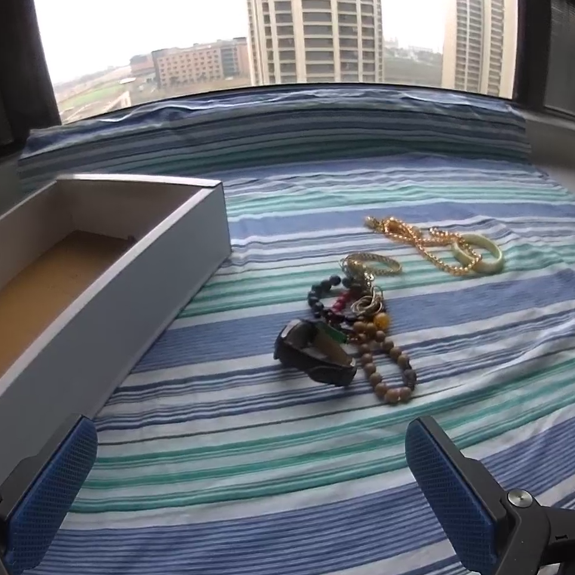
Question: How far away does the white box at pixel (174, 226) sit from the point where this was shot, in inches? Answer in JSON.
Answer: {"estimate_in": 13.8}

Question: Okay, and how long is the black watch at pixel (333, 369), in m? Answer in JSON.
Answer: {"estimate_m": 0.073}

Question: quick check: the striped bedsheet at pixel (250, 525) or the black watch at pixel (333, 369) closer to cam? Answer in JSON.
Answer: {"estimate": "striped bedsheet"}

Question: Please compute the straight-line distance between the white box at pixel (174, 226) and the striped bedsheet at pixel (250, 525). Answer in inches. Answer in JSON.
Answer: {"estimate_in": 10.8}

